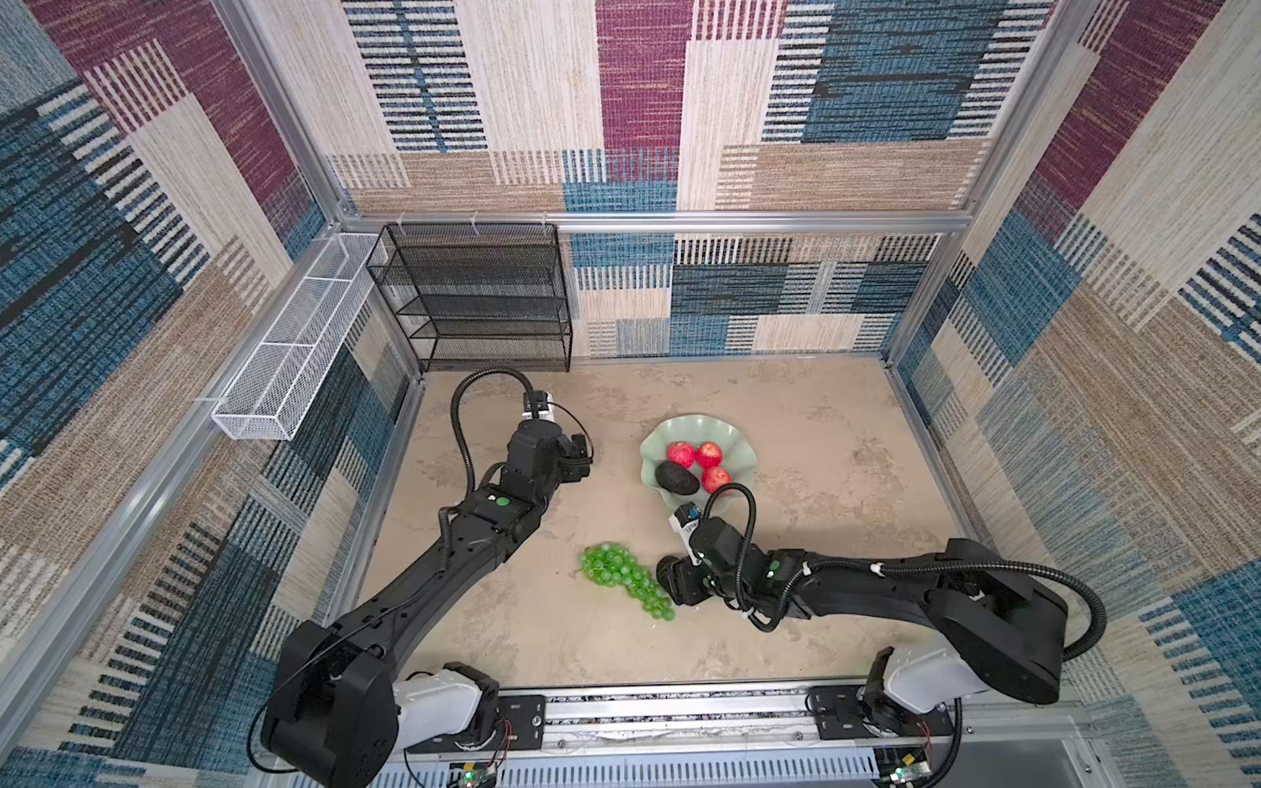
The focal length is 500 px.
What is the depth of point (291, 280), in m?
0.82
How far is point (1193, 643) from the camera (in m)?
0.60
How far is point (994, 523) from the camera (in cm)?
94.1
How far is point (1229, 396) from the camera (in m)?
0.55
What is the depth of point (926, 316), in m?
1.14
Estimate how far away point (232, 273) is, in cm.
71.5
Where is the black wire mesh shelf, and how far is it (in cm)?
(465, 297), 112.1 cm
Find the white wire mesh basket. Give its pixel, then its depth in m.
(267, 400), 0.713 m
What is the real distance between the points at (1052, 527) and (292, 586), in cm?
123.9
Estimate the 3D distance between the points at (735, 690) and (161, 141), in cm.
107.2
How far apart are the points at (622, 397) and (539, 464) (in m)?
0.54
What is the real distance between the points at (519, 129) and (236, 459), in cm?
67.5
